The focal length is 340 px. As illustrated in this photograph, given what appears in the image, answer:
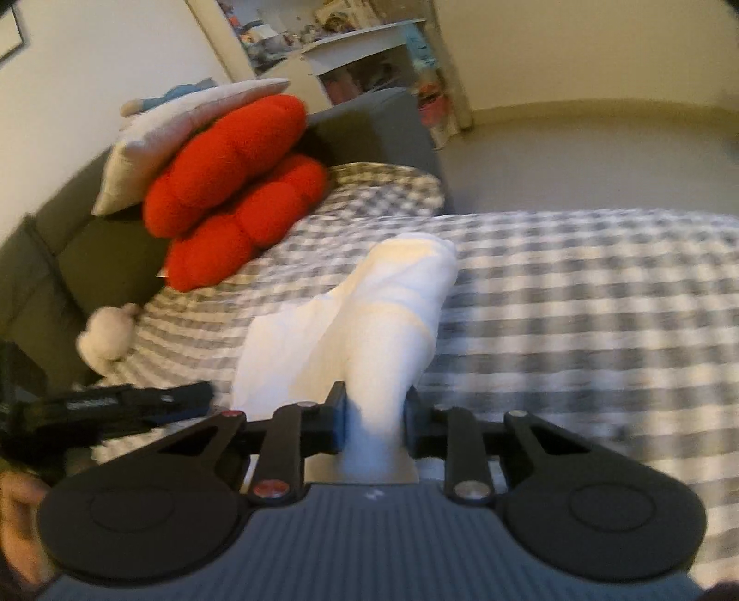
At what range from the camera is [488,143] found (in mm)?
1618

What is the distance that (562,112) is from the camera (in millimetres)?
1528

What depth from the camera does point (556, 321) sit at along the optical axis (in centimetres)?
22.6

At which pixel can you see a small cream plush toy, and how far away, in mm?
[109,335], 536 mm

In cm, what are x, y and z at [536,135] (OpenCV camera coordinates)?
(85.7, -89.3, 147.7)

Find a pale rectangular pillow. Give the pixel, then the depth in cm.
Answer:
[171, 134], 45.5 cm

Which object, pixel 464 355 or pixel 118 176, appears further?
pixel 118 176

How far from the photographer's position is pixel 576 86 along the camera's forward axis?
1369 mm

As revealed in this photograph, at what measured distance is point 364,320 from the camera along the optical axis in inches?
6.15

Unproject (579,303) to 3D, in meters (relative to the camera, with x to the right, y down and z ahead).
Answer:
(0.158, -0.003, 0.226)

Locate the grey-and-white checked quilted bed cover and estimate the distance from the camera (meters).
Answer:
[578, 315], 0.220 meters

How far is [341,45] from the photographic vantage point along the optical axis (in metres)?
1.028

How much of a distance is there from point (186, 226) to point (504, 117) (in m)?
1.964

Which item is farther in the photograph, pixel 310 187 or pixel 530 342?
pixel 310 187

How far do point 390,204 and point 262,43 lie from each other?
1127 mm

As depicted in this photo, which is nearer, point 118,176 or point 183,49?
point 118,176

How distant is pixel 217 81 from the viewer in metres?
1.065

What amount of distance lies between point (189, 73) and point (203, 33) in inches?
8.52

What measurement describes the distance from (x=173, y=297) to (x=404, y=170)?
543 mm

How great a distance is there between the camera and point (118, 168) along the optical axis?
0.443 meters

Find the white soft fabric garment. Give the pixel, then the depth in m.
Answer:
(370, 333), 0.148 m
